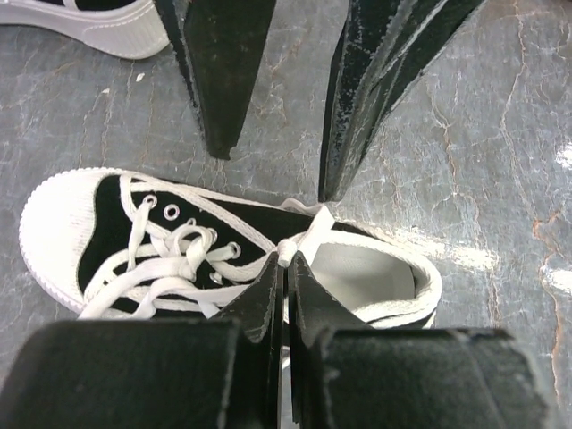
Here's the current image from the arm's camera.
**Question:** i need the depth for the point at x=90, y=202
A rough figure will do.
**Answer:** Its depth is about 0.20 meters.

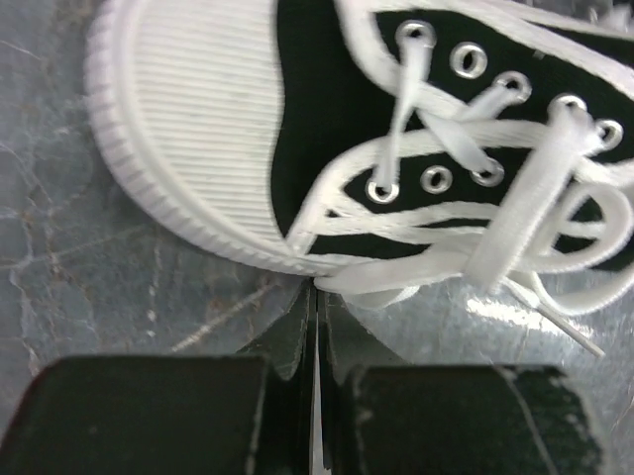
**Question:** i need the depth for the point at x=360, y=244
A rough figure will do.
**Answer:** Its depth is about 0.12 meters.

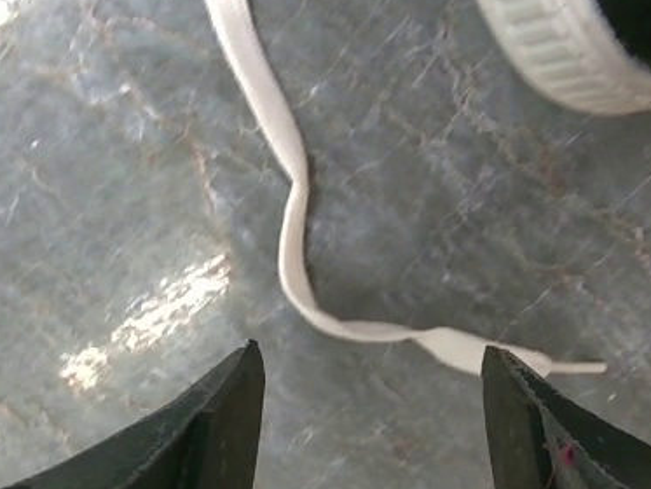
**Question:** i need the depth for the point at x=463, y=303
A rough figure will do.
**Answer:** Its depth is about 0.18 meters.

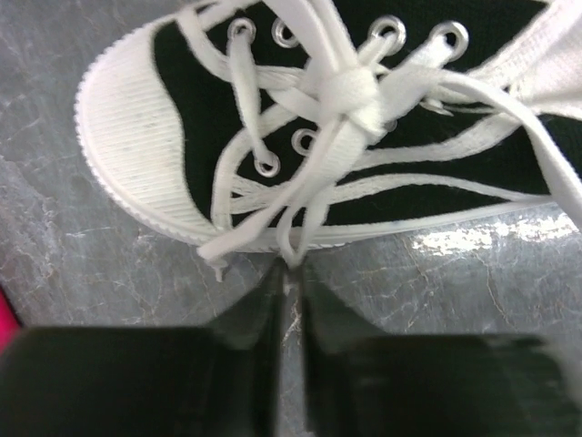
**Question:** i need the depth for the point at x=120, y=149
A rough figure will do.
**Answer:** Its depth is about 0.13 meters.

